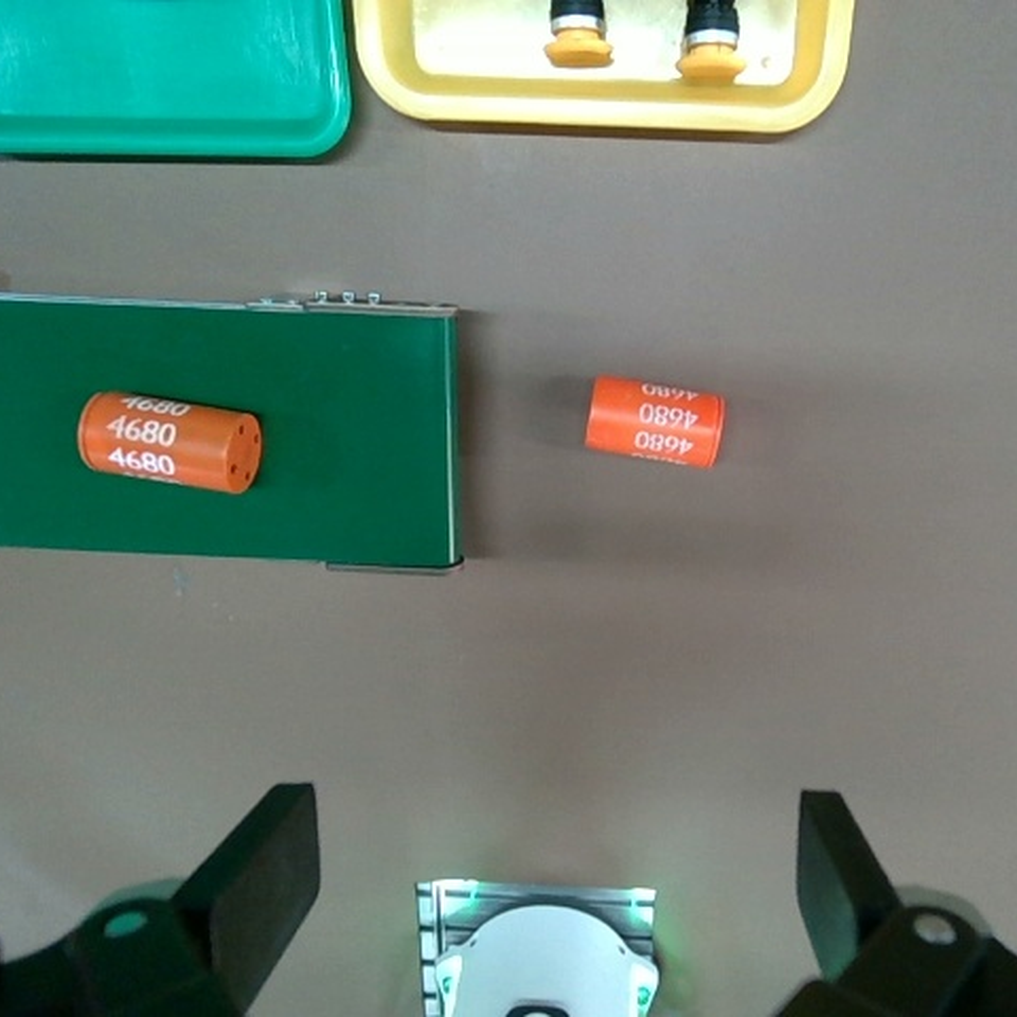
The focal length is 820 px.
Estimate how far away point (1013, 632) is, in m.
0.59
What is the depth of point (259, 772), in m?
0.64
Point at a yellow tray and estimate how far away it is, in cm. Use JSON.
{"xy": [467, 62], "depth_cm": 46.5}
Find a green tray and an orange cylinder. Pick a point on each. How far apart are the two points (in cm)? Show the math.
Green tray: at (348, 382), depth ≈ 46.1 cm
Orange cylinder: at (132, 435), depth ≈ 44.7 cm
Difference in the image plane ≈ 11.9 cm
Depth difference = 46.1 − 44.7 = 1.4 cm
Distance = √(difference in the image plane² + depth difference²) = √(11.9² + 1.4²) = 12.0 cm
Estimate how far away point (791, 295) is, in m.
0.51
